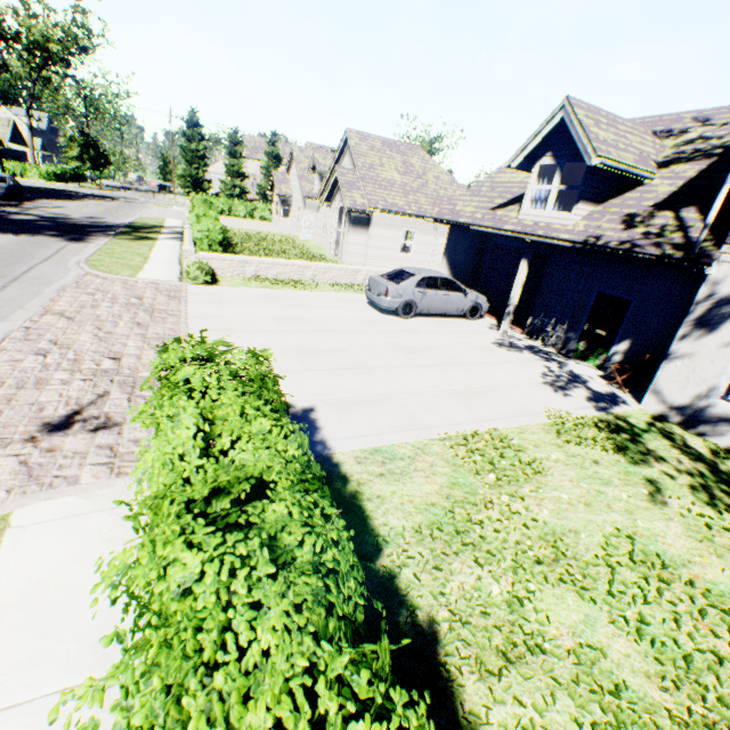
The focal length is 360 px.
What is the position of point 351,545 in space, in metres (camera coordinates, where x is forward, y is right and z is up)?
(2.17, -0.08, -1.08)

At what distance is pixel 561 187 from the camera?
10859 mm

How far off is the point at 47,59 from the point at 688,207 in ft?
220

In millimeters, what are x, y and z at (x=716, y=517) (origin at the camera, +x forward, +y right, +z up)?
(5477, 5280, -2285)

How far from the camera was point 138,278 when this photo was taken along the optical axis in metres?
12.2

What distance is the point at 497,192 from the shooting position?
1455 centimetres

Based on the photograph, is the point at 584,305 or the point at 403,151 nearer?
the point at 584,305

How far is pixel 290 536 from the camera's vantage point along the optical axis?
6.59 ft

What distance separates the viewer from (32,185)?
40594 mm

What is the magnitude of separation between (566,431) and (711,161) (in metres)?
8.85

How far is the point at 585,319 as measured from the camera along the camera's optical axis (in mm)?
11398

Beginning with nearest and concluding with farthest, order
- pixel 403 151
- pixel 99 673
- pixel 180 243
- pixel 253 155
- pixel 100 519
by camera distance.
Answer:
pixel 99 673 < pixel 100 519 < pixel 180 243 < pixel 403 151 < pixel 253 155

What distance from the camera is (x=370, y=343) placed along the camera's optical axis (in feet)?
33.2

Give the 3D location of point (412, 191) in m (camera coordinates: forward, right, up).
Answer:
(23.19, 3.01, 11.05)

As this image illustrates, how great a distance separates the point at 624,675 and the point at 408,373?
240 inches

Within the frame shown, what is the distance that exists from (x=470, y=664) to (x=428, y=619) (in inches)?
18.5

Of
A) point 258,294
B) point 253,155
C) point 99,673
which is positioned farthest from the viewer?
point 253,155

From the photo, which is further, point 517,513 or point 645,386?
point 645,386

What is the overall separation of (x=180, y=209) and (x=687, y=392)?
45.8m

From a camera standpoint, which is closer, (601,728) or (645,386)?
(601,728)

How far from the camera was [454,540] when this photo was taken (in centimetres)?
431

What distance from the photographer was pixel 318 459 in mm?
5344

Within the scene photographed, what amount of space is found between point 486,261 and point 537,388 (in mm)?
9571
